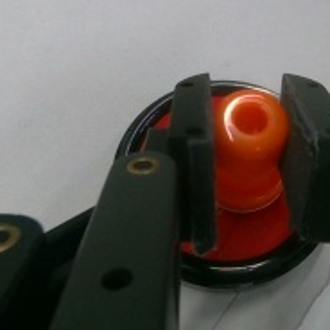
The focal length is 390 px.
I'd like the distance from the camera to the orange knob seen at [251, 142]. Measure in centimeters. 9.2 centimeters
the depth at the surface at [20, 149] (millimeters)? 143 millimeters
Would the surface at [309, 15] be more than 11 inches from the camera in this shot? no
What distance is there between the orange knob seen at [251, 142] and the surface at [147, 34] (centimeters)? 8.9 centimeters
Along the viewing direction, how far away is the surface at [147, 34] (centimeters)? 16.1 centimeters
